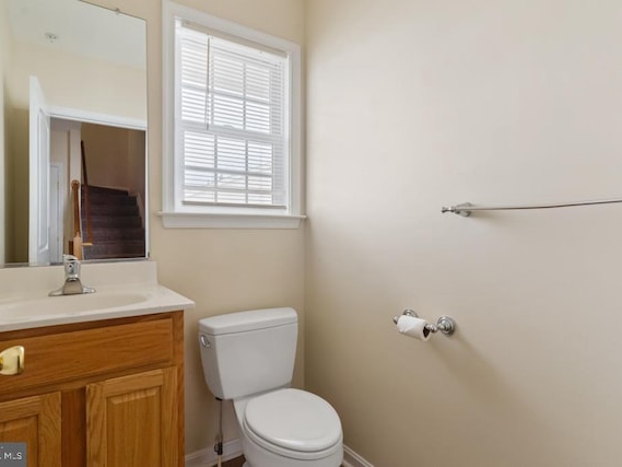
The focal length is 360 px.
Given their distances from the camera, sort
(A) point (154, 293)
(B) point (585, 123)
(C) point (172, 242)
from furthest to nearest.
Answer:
(C) point (172, 242), (A) point (154, 293), (B) point (585, 123)

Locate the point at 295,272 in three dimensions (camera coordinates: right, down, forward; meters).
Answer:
(-0.09, 0.23, 2.09)

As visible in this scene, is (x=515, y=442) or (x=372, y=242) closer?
(x=515, y=442)

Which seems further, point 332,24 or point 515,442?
point 332,24

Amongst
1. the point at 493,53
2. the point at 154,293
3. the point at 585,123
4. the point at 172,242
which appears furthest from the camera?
the point at 172,242

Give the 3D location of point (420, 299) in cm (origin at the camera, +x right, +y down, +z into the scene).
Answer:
(44, 26, 146)

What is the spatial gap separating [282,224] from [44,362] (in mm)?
1246

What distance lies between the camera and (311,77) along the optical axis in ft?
6.72

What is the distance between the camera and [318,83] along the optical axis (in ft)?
6.54

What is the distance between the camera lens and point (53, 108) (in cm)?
147

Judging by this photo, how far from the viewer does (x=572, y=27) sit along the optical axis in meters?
1.04

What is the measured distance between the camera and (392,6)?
1565 mm

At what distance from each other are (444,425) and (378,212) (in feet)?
2.91

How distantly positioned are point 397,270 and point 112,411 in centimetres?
117

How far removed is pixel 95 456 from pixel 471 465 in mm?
1264

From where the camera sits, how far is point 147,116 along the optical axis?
165cm

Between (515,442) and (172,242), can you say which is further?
(172,242)

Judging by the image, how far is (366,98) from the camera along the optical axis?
169 centimetres

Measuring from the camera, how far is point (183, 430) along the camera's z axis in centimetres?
126

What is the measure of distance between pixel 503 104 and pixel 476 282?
603 mm

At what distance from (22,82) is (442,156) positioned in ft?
5.54

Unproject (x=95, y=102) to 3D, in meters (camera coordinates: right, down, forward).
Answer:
(-0.95, -0.58, 1.56)

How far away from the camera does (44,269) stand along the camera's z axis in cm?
144
